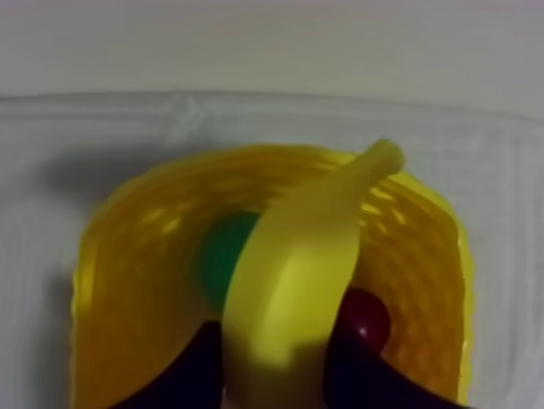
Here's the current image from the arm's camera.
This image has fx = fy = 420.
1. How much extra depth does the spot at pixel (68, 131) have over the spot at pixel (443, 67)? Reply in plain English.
The spot at pixel (68, 131) is more remote from the camera than the spot at pixel (443, 67) by 64mm.
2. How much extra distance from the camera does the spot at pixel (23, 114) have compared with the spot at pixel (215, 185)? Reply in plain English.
Depth-wise, the spot at pixel (23, 114) exceeds the spot at pixel (215, 185) by 116mm.
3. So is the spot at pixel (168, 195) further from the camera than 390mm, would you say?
No
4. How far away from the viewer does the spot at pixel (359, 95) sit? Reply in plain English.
In camera coordinates, the spot at pixel (359, 95) has a depth of 322mm.
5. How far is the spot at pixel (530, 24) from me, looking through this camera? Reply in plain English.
From the lens, the spot at pixel (530, 24) is about 211mm away.
